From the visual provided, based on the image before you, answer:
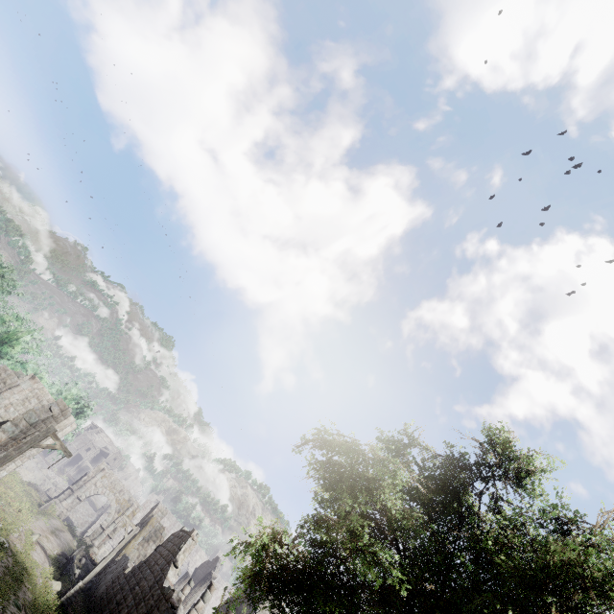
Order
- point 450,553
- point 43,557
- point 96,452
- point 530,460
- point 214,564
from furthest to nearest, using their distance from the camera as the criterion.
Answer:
point 96,452 → point 214,564 → point 43,557 → point 530,460 → point 450,553

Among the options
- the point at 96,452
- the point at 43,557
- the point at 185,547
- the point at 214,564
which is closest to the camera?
the point at 185,547

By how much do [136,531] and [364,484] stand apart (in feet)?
69.9

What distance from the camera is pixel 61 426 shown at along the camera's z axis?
2259cm

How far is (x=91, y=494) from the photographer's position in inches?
1430

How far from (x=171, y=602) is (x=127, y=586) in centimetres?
804

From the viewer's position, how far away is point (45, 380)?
121ft

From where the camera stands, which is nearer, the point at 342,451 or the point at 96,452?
the point at 342,451

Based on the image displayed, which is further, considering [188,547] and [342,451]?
[188,547]

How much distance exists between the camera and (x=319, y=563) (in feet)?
24.3

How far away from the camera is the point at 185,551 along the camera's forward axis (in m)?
19.0

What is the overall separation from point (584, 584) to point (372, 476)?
4171 millimetres

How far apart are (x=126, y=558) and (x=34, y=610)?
465 inches

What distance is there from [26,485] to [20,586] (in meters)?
23.3

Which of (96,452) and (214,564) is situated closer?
(214,564)

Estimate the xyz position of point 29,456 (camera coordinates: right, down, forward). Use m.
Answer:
(-22.25, 11.95, 24.59)

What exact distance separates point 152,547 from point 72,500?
1295cm

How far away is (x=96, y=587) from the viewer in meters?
23.5

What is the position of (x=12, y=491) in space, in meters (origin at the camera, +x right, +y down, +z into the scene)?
(-24.53, 15.41, 25.61)

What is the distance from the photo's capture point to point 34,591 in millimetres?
15656

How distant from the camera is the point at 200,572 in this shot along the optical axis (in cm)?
3662

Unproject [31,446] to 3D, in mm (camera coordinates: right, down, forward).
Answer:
(-10943, 5538, 12180)

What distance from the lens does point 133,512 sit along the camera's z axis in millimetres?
37344
